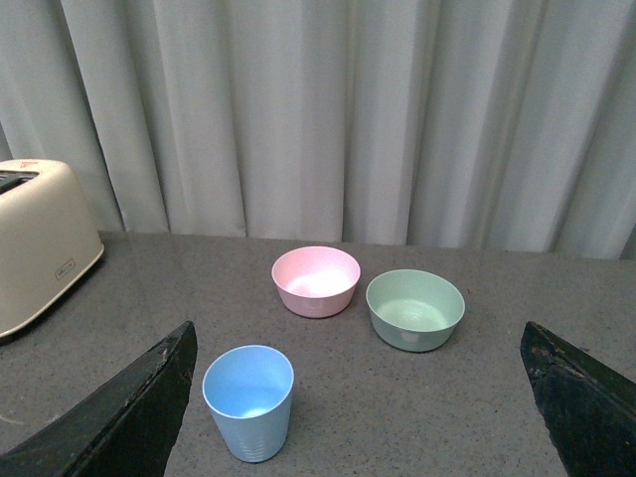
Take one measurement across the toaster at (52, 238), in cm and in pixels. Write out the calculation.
Physical size ≈ 19.9 cm
Edges: (52, 161), (52, 303)
Apparent size = 303 - 161 = 142 px
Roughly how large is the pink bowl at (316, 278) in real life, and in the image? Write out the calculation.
Physical size ≈ 11.1 cm
Edges: (275, 282), (356, 282)
Apparent size = 356 - 275 = 81 px
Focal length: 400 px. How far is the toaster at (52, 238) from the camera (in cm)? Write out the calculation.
Depth = focal length * physical size / apparent size = 400 * 19.9 / 142 = 56.1 cm
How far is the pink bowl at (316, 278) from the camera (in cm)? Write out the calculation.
Depth = focal length * physical size / apparent size = 400 * 11.1 / 81 = 54.8 cm
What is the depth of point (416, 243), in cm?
71.5
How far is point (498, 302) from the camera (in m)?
0.55
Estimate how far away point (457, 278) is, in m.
0.60
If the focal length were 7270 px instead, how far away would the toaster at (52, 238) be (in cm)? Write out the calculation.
Depth = focal length * physical size / apparent size = 7270 * 19.9 / 142 = 1018.8 cm
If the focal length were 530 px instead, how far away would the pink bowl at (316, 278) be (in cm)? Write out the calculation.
Depth = focal length * physical size / apparent size = 530 * 11.1 / 81 = 72.6 cm
